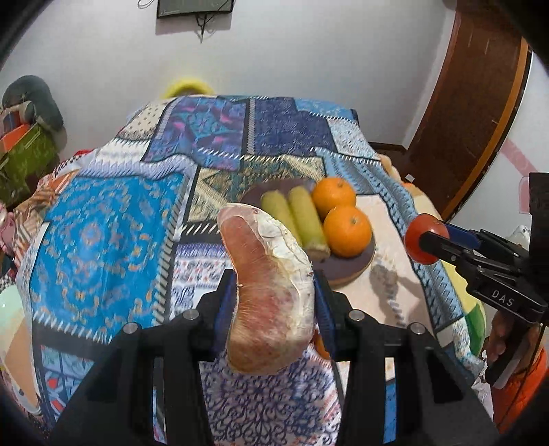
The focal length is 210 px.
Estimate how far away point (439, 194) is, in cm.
156.6
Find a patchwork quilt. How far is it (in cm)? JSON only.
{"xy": [126, 245], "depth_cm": 20.7}
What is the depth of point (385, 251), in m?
0.28
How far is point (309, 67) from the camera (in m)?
1.08
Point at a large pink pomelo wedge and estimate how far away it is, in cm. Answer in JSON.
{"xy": [271, 327], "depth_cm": 9.0}
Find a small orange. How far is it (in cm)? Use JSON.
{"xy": [347, 230], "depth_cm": 23.2}
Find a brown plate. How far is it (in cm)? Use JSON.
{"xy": [340, 270], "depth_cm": 23.4}
